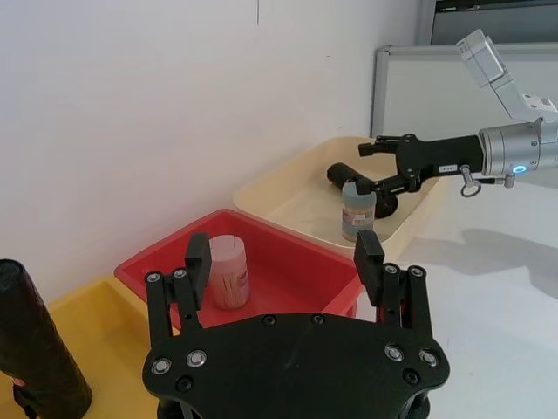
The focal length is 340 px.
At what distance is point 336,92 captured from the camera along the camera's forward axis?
76.8 centimetres

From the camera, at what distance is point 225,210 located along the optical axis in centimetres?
51.4

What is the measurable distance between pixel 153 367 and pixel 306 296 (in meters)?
0.353

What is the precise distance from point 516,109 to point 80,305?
54.3cm

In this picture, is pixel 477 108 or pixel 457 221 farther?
pixel 477 108

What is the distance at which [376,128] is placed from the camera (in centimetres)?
95.5

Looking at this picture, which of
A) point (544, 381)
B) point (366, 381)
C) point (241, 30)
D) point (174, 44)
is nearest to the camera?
point (366, 381)

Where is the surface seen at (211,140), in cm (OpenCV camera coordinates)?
(-10.1, -10.7, 52.1)

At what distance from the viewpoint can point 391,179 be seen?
438 millimetres

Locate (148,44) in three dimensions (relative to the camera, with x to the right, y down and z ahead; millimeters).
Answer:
(-153, -196, 403)

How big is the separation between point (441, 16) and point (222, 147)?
3.308ft

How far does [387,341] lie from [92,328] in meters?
0.369

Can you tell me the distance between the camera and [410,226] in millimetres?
528

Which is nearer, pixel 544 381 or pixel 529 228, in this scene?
pixel 544 381

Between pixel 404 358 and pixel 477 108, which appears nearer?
pixel 404 358

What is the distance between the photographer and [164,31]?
1.359 feet

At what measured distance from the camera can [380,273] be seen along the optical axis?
0.158 meters

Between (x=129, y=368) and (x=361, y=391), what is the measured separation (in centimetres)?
32.9

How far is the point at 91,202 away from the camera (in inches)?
15.72

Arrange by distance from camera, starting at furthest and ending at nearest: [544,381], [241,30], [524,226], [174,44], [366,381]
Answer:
[524,226], [241,30], [174,44], [544,381], [366,381]

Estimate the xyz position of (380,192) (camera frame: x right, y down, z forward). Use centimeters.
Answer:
(13.3, -2.4, 44.6)

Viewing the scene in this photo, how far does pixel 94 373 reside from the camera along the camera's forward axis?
1.136 ft

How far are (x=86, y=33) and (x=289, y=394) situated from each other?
15.58 inches
